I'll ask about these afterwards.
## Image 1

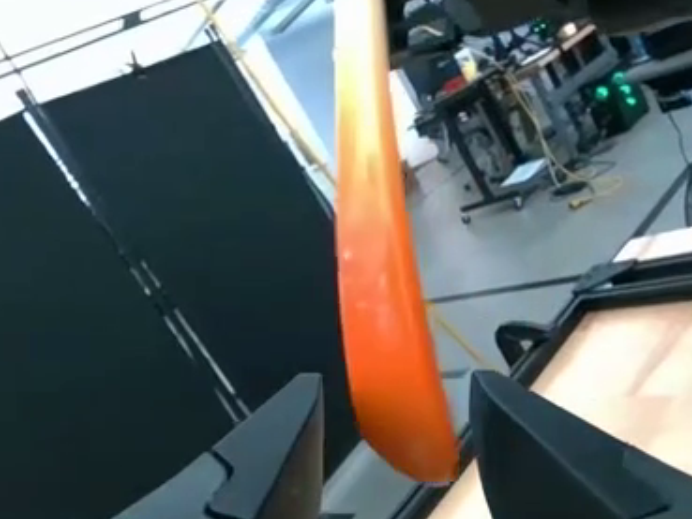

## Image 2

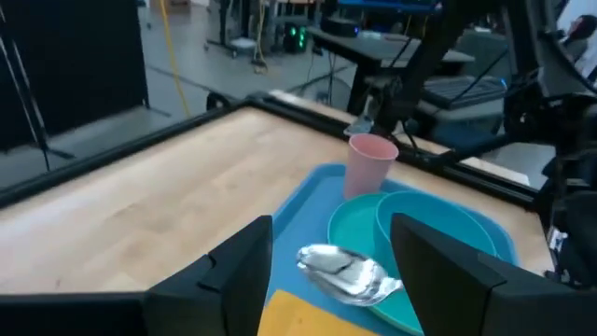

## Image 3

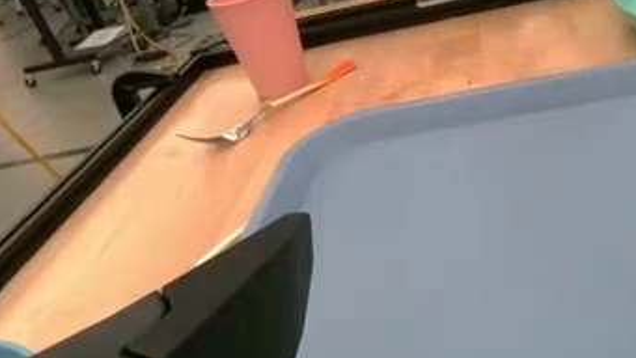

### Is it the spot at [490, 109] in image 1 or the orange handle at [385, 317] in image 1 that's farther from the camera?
spot at [490, 109] in image 1

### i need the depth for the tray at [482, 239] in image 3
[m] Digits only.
0.34

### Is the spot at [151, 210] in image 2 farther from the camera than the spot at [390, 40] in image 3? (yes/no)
No

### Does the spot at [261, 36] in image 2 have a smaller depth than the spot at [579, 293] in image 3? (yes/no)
No

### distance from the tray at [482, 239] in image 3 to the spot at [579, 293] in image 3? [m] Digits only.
0.07

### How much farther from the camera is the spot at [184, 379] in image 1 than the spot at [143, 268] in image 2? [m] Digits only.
1.79

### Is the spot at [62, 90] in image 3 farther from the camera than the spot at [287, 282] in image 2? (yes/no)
Yes

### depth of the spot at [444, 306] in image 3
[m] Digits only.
0.31

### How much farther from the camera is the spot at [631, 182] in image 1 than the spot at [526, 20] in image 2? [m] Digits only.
3.38

